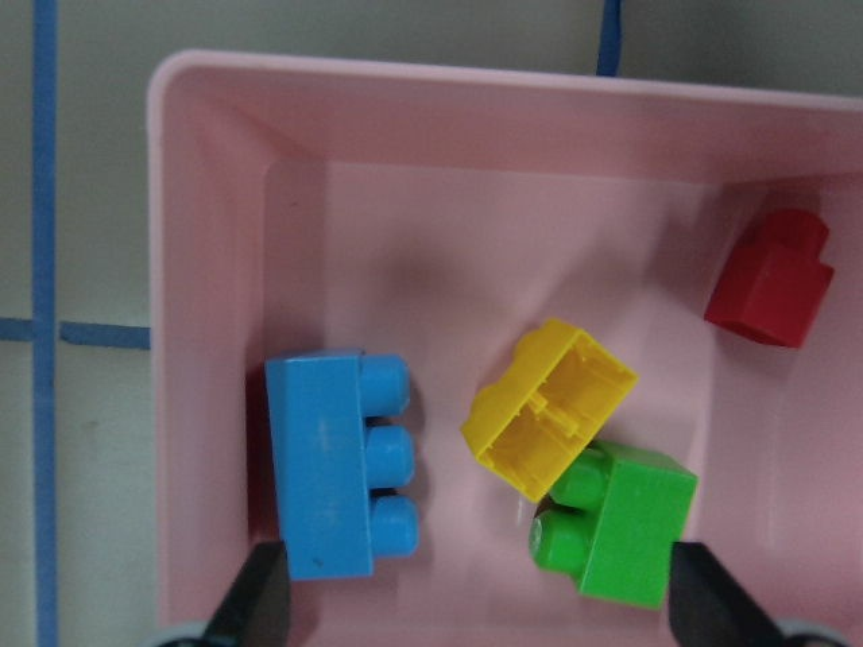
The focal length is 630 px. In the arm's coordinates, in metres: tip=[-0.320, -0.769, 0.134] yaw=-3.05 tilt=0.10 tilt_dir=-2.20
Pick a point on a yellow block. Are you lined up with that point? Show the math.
Yellow block: pixel (531, 421)
Spot straight below the gripper: (444, 432)
Gap right in the image ≈ 0.036 m
Gap up in the image ≈ 0.010 m
Image right, in the arm's axes = (cos(yaw), sin(yaw)) = (cos(-3.05), sin(-3.05)) = (-0.996, -0.091)
Image up, in the arm's axes = (-sin(yaw), cos(yaw)) = (0.091, -0.996)
Move = gap right × image right + gap up × image up = 0.036 × (-0.996, -0.091) + 0.010 × (0.091, -0.996) = (-0.035, -0.013) m
Target = tip + move = (-0.320, -0.769) + (-0.035, -0.013) = (-0.355, -0.782) m
Distance to move = √((-0.035)² + (-0.013)²) = 0.037 m
Lined up (within 0.02 m)? 0.037 ≥ 0.02, so no
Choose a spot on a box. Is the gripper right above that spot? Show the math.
Box: pixel (418, 212)
Spot straight below the gripper: (444, 432)
Gap right in the image ≈ -0.010 m
Gap up in the image ≈ 0.105 m
Image right, in the arm's axes = (cos(yaw), sin(yaw)) = (cos(-3.05), sin(-3.05)) = (-0.996, -0.091)
Image up, in the arm's axes = (-sin(yaw), cos(yaw)) = (0.091, -0.996)
Move = gap right × image right + gap up × image up = -0.010 × (-0.996, -0.091) + 0.105 × (0.091, -0.996) = (0.020, -0.104) m
Target = tip + move = (-0.320, -0.769) + (0.020, -0.104) = (-0.300, -0.873) m
Distance to move = √(0.020² + (-0.104)²) = 0.106 m
Lined up (within 0.02 m)? 0.106 ≥ 0.02, so no
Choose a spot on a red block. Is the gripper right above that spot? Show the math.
Red block: pixel (774, 279)
Spot straight below the gripper: (444, 432)
Gap right in the image ≈ 0.146 m
Gap up in the image ≈ 0.069 m
Image right, in the arm's axes = (cos(yaw), sin(yaw)) = (cos(-3.05), sin(-3.05)) = (-0.996, -0.091)
Image up, in the arm's axes = (-sin(yaw), cos(yaw)) = (0.091, -0.996)
Move = gap right × image right + gap up × image up = 0.146 × (-0.996, -0.091) + 0.069 × (0.091, -0.996) = (-0.139, -0.082) m
Target = tip + move = (-0.320, -0.769) + (-0.139, -0.082) = (-0.459, -0.851) m
Distance to move = √((-0.139)² + (-0.082)²) = 0.161 m
Lined up (within 0.02 m)? 0.161 ≥ 0.02, so no
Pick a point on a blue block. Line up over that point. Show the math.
Blue block: pixel (331, 457)
Spot straight below the gripper: (444, 432)
Gap right in the image ≈ -0.051 m
Gap up in the image ≈ -0.001 m
Image right, in the arm's axes = (cos(yaw), sin(yaw)) = (cos(-3.05), sin(-3.05)) = (-0.996, -0.091)
Image up, in the arm's axes = (-sin(yaw), cos(yaw)) = (0.091, -0.996)
Move = gap right × image right + gap up × image up = -0.051 × (-0.996, -0.091) + (-0.001) × (0.091, -0.996) = (0.051, 0.006) m
Target = tip + move = (-0.320, -0.769) + (0.051, 0.006) = (-0.269, -0.763) m
Distance to move = √(0.051² + 0.006²) = 0.051 m
Lined up to begin with (within 0.02 m)? 0.051 ≥ 0.02, so no
